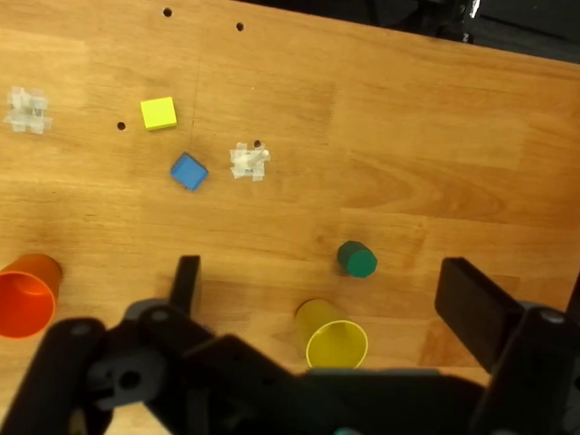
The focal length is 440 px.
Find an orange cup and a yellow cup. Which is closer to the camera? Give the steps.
Orange cup: pixel (19, 292), depth ≈ 53.0 cm
Yellow cup: pixel (333, 339), depth ≈ 60.1 cm
Compare the depths: 53.0 < 60.1
Closer to the camera: orange cup
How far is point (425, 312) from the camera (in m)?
0.63
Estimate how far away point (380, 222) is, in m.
0.58
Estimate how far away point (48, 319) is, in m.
0.48
